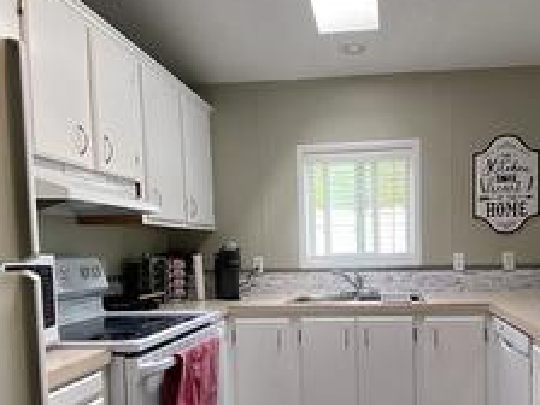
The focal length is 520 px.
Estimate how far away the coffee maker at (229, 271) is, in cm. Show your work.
Opposite edges: (227, 242), (227, 300)
True span ~ 36.3 cm
Span in pixels = 300 - 242 = 58 px
Depth = focal length * true span / span in pixels = 520 * 36.3 / 58 = 325.4 cm
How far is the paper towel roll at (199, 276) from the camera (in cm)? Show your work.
Opposite edges: (196, 252), (201, 301)
True span ~ 30.1 cm
Span in pixels = sqrt((201 - 196)**2 + (301 - 252)**2) = 49 px
Depth = focal length * true span / span in pixels = 520 * 30.1 / 49 = 319.4 cm
